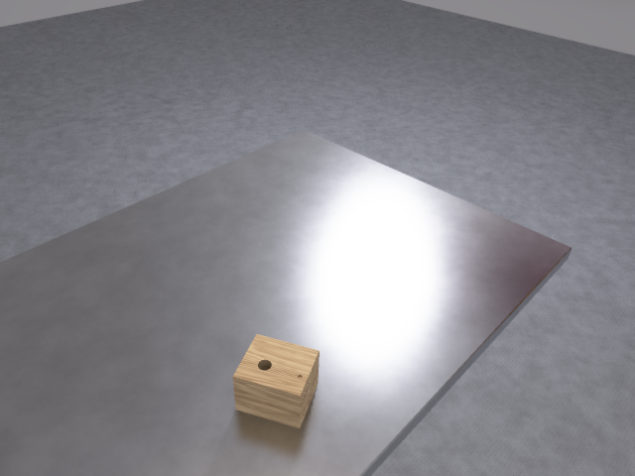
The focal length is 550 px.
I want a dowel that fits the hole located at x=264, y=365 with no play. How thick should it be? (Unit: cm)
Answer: 2
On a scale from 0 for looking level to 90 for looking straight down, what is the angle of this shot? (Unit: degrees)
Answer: 37
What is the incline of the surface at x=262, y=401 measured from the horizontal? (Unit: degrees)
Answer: 90
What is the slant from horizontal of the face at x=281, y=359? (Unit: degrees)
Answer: 0
